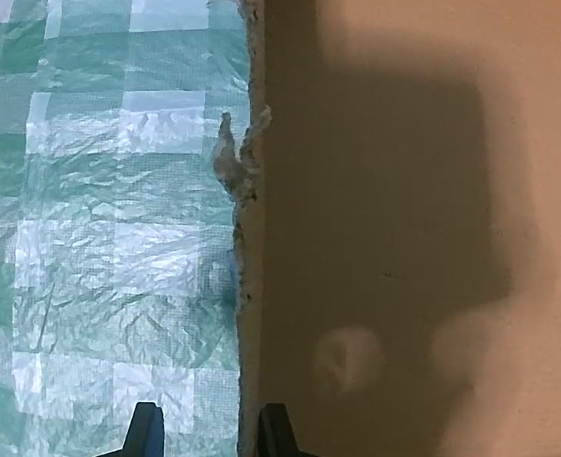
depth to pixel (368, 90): 20 cm
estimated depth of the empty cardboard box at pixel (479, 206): 20 cm
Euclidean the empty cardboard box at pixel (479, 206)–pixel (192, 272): 13 cm
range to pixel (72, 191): 19 cm
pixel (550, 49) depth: 21 cm
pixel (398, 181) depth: 20 cm
